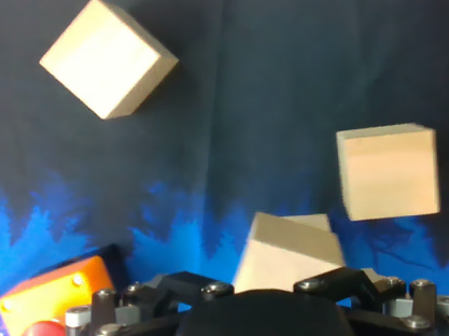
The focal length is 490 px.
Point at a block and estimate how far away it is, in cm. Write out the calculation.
Position in the image: (108, 60)
Endpoints: (69, 25), (147, 95)
Apparent size = sqrt((147 - 69)^2 + (95 - 25)^2) = 105 px
True size ≈ 7.5 cm
Depth = focal length * true size / apparent size = 490 * 7.5 / 105 = 35.0 cm
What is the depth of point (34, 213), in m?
0.415
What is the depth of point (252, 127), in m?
0.399
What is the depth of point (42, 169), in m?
0.410
